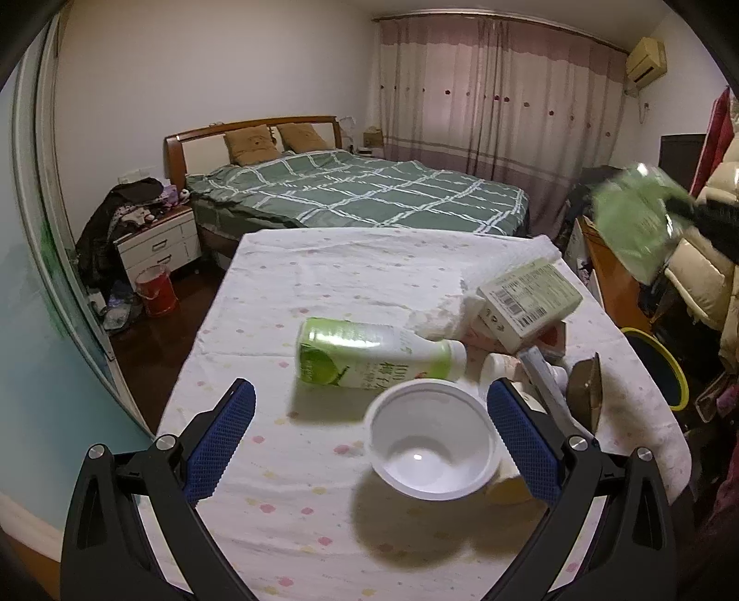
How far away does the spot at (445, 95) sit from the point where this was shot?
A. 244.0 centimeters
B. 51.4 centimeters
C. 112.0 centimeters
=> A.
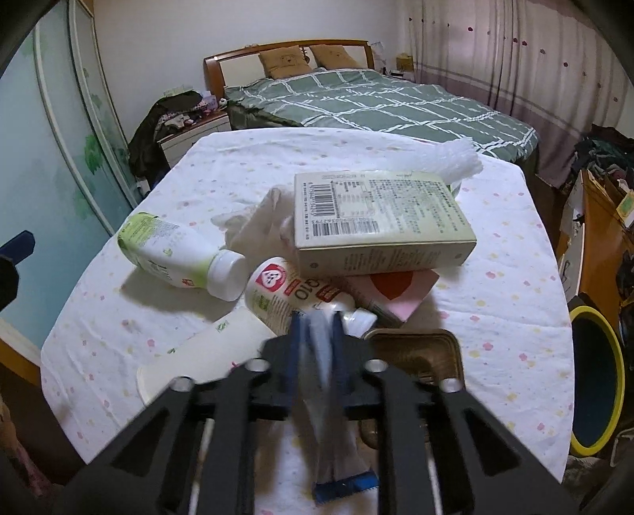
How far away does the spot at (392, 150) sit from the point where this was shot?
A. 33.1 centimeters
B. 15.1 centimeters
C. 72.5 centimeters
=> A.
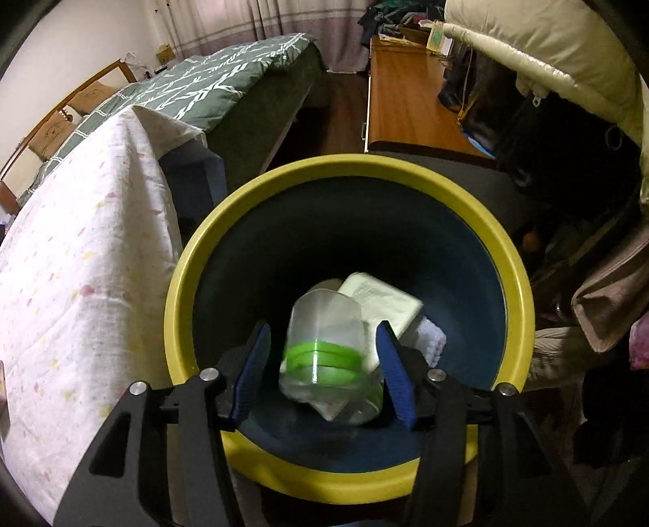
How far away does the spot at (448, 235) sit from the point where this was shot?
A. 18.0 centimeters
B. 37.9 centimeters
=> A.
